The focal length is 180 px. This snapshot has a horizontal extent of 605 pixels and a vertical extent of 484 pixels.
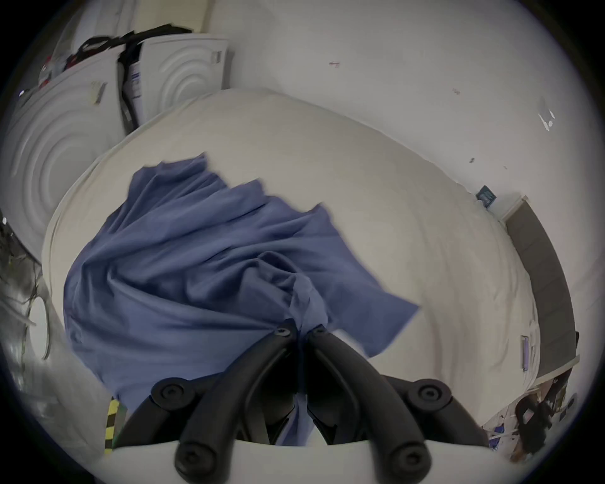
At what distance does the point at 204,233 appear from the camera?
0.195m

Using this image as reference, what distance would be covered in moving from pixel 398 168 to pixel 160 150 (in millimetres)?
655

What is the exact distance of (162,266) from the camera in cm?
15.5

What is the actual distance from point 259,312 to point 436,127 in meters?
1.181

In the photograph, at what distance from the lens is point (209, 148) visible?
31.5cm

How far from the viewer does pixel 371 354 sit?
175mm

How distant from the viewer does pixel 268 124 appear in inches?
17.00

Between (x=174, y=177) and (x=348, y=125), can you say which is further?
(x=348, y=125)

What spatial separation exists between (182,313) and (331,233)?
0.680 ft

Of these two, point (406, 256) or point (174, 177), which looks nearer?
point (174, 177)

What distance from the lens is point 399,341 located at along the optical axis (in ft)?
0.651

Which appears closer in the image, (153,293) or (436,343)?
(153,293)

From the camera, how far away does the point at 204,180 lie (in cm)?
24.7

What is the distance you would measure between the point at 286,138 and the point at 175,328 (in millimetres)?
441

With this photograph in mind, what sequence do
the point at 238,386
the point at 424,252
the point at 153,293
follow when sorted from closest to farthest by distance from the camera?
the point at 238,386 → the point at 153,293 → the point at 424,252

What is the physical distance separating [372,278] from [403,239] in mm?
129

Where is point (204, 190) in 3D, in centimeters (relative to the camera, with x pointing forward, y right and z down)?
(22.5, -14.1, -7.4)

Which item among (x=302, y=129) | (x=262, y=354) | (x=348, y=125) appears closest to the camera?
(x=262, y=354)

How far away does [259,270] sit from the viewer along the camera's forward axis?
0.593ft

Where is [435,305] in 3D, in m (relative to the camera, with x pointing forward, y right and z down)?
(0.243, 0.230, 0.109)

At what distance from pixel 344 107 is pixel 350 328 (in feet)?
3.477

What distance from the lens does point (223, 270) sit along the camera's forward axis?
0.175 meters

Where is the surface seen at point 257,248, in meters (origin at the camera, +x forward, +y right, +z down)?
(0.197, -0.050, 0.006)
